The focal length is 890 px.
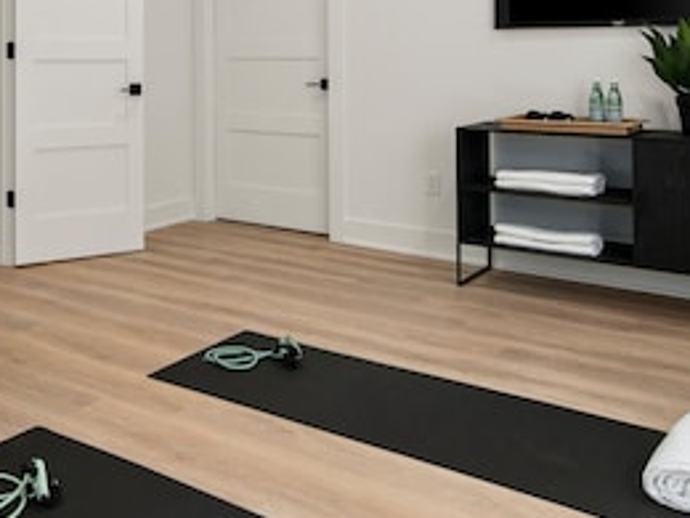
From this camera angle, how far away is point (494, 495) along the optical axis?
2.37m

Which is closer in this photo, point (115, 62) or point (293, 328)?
point (293, 328)

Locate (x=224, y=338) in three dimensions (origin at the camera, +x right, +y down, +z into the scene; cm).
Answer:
(-47, 30, 341)

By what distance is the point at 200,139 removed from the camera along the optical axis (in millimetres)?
5685

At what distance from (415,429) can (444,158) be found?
7.96 feet

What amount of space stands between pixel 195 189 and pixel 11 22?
1.86 meters

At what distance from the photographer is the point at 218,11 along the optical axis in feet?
18.1

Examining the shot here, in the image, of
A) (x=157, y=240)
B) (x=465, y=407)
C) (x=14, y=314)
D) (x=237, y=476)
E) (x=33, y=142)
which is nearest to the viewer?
(x=237, y=476)

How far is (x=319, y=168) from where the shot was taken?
541 cm

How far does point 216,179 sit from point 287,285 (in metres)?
1.72

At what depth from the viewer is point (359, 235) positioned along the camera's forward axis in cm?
522

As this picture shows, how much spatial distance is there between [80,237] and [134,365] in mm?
1772

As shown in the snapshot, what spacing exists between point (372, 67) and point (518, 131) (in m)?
1.13

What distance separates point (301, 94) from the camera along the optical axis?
536 cm

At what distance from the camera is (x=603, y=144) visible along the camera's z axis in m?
4.45

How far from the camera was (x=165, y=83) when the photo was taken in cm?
541

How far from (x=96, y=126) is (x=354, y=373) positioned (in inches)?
89.9

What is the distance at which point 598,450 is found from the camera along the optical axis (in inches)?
105

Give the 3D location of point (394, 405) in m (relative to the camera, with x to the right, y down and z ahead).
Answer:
(0.13, 0.44, 2.88)

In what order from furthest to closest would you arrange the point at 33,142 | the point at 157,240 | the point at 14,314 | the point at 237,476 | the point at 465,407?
the point at 157,240, the point at 33,142, the point at 14,314, the point at 465,407, the point at 237,476

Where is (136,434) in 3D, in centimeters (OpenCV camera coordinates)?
(-60, 50, 253)

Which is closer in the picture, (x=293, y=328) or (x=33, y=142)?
(x=293, y=328)

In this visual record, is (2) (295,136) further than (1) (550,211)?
Yes
